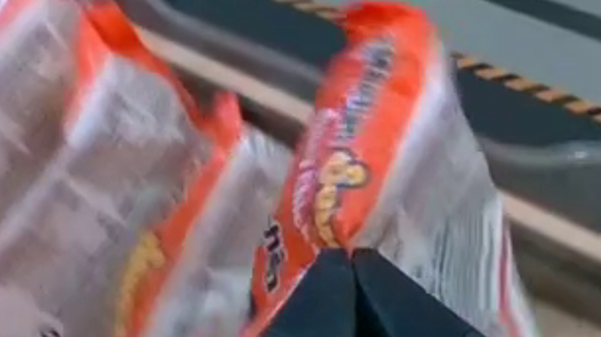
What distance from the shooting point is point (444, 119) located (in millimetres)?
137

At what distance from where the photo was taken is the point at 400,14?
0.493 feet

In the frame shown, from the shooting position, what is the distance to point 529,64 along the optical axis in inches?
54.17

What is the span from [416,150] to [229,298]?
3.14 inches

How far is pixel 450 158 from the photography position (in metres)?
0.14

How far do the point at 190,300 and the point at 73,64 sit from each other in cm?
9.2

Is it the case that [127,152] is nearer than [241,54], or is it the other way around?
[127,152]

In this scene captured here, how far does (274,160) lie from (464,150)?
73mm

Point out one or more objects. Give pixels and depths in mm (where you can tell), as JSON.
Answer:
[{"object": "red packet", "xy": [355, 243]}, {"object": "held packet", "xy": [397, 170], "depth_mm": 125}]

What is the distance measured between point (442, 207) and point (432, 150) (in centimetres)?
1.3

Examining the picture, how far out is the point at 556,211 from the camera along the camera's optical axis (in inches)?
10.21

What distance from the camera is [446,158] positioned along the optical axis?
5.43 inches

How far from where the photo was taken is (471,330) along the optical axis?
0.245 feet

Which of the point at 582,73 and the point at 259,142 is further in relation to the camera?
the point at 582,73

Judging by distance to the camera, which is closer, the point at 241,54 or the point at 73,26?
the point at 73,26

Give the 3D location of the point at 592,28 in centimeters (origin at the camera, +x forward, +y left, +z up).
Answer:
(141.6, -65.0, 31.1)

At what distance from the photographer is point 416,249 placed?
128mm

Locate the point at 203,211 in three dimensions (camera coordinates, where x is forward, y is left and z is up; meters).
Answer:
(0.187, 0.028, -0.013)
